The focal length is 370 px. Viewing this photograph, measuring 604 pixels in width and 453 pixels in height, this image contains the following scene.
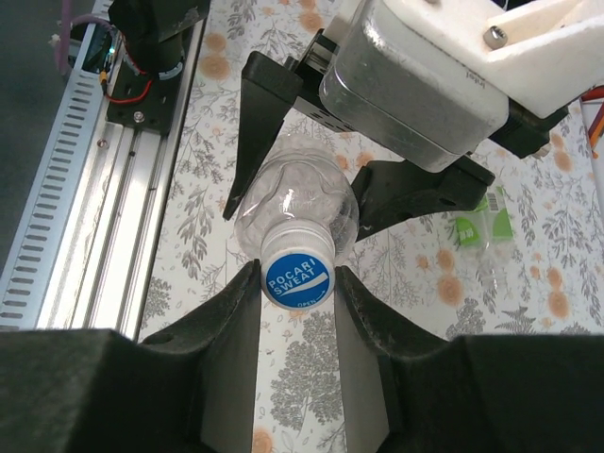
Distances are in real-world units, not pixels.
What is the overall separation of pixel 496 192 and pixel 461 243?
85mm

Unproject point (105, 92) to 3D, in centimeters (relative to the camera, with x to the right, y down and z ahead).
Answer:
(-22.9, -15.2, 42.3)

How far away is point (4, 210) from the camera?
0.37 m

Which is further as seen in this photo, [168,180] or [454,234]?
[454,234]

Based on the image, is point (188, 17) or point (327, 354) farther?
point (327, 354)

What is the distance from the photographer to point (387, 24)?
0.08m

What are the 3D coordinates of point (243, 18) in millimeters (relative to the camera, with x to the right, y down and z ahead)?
(-88, -299, 533)

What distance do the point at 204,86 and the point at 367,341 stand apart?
0.48m

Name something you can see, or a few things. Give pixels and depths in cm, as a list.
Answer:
- blue cap (296, 273): 14.0 cm

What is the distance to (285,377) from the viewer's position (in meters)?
0.41

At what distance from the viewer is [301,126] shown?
0.51 m

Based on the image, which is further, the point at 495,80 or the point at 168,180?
the point at 168,180

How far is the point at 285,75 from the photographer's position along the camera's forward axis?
0.463 ft

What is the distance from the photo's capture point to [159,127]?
440mm

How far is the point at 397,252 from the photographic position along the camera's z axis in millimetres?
496

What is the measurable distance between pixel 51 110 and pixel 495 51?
474 mm

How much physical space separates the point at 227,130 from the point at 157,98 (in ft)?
0.30

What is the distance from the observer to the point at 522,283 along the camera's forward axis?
547 millimetres
